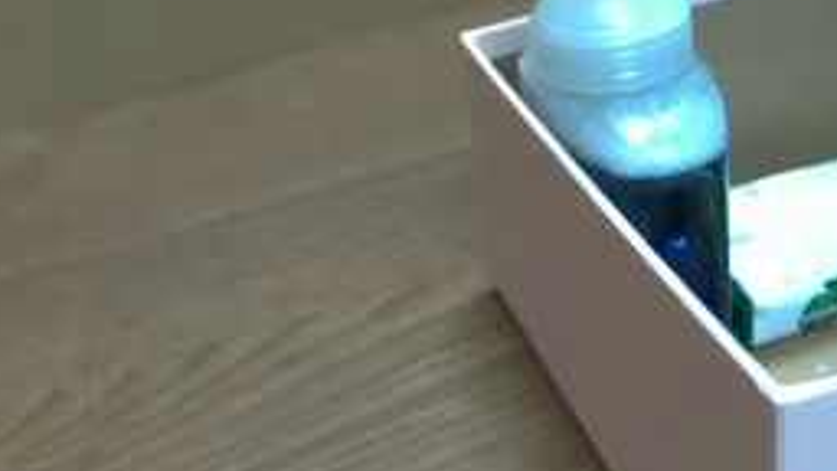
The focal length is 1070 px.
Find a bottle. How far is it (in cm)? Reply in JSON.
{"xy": [622, 89], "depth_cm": 27.6}
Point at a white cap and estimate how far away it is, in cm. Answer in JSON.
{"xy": [613, 8], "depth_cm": 27.3}
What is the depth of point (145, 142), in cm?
56.4
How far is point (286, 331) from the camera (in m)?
0.399
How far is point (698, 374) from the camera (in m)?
0.216
